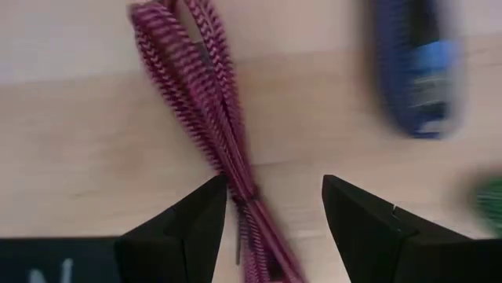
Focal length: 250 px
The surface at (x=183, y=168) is 0mm above the work surface.
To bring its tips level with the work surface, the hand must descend 19mm.
